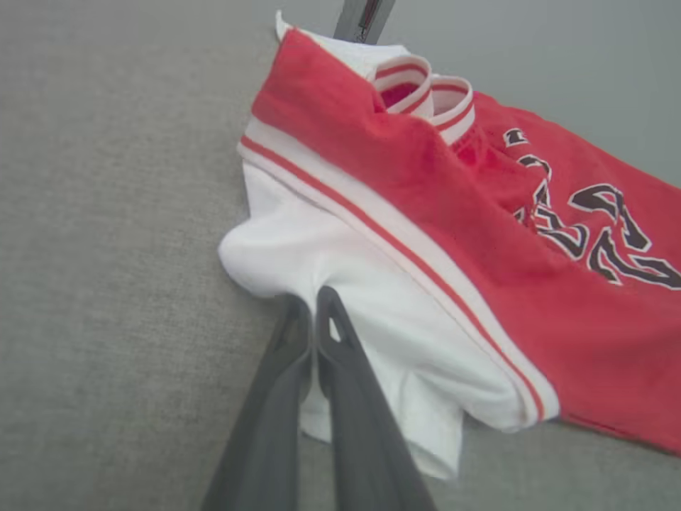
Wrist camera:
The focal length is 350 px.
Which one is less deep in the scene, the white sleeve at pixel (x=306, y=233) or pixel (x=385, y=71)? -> the white sleeve at pixel (x=306, y=233)
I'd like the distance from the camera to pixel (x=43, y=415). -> 3 inches
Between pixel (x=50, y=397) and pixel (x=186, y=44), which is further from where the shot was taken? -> pixel (x=186, y=44)
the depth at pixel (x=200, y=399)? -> 4 inches
